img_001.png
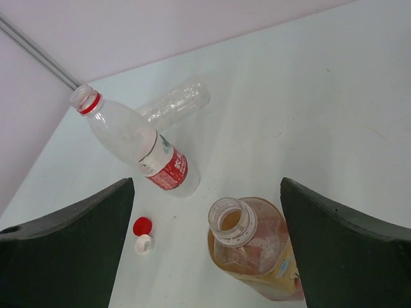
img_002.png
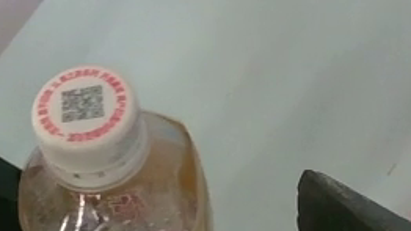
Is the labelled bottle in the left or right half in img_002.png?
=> left
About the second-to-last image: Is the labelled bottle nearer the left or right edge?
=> left
